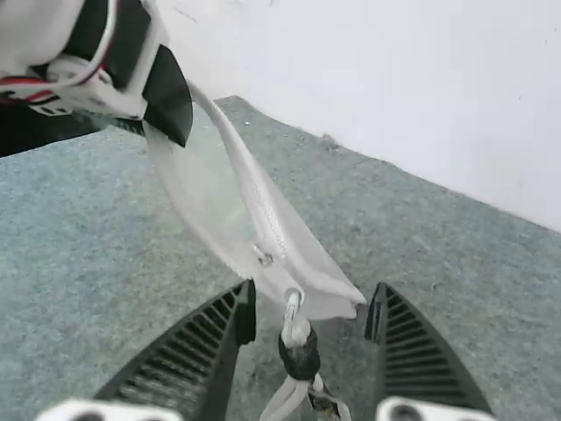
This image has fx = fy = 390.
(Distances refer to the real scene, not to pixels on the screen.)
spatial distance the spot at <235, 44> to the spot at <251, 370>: 55.3 cm
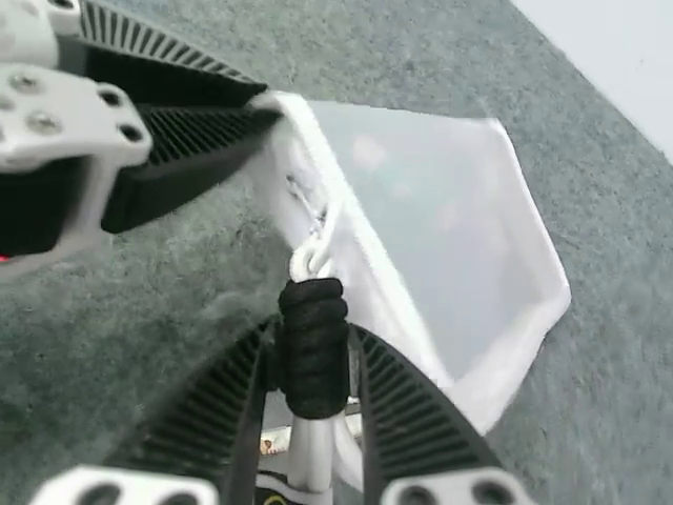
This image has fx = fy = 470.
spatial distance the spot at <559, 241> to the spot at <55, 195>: 31.1 cm
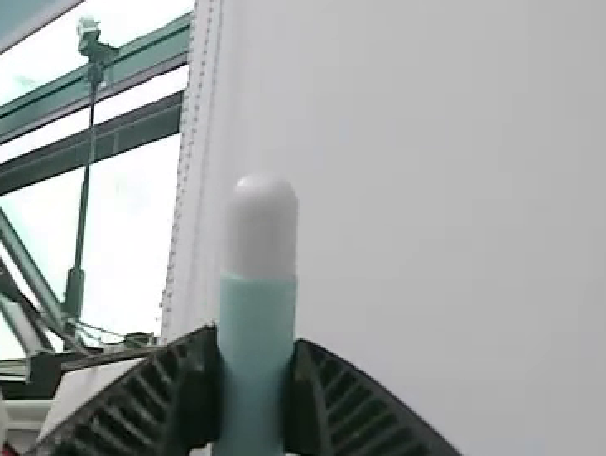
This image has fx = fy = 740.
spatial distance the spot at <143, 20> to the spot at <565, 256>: 83.8 cm
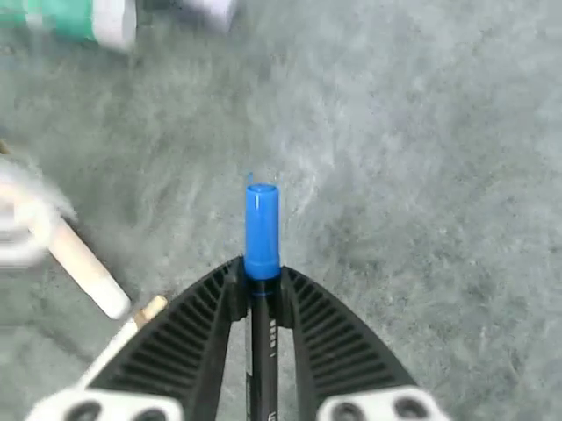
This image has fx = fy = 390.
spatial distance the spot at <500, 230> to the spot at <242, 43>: 15.5 cm
